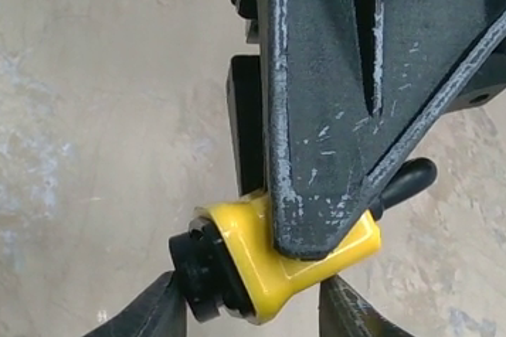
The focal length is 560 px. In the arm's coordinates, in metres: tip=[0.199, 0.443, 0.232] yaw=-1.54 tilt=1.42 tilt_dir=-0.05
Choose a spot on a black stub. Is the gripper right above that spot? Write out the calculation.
Black stub: pixel (209, 281)
Where the gripper would land: (254, 285)
Error right in the image ≈ -0.018 m
Error up in the image ≈ -0.008 m
Image right, in the arm's axes = (cos(yaw), sin(yaw)) = (cos(-1.54), sin(-1.54)) = (0.031, -1.000)
Image up, in the arm's axes = (-sin(yaw), cos(yaw)) = (1.000, 0.031)
Move = error right · image right + error up · image up = -0.018 · (0.031, -1.000) + (-0.008) · (1.000, 0.031) = (-0.009, 0.018) m
New position = tip + move = (0.199, 0.443) + (-0.009, 0.018) = (0.190, 0.461) m
Length of the move = √((-0.009)² + 0.018²) = 0.02012 m
Lined up (within 0.02 m)? 0.02012 ≥ 0.02, so no
